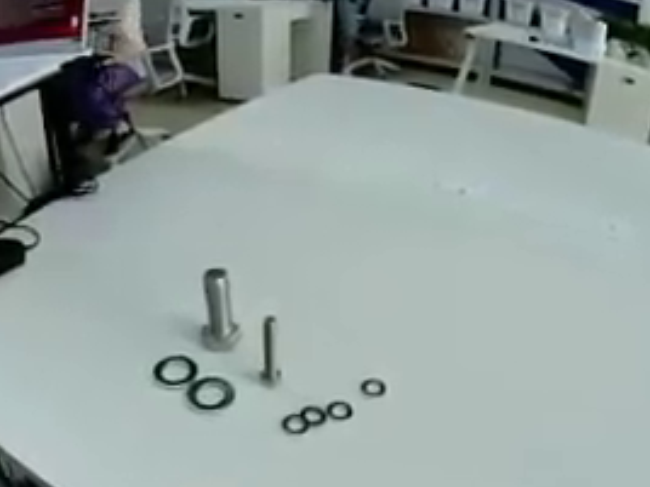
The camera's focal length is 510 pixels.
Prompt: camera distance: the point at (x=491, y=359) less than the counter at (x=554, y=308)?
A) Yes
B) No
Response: A

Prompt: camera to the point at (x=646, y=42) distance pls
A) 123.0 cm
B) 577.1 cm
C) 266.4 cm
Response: C

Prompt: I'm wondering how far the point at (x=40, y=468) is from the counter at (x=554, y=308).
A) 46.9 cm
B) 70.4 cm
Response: A

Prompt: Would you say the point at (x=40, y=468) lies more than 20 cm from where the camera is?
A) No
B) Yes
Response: B

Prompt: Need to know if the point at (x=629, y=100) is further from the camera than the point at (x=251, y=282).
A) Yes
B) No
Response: A

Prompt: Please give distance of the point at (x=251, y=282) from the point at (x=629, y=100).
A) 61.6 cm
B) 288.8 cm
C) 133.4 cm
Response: B

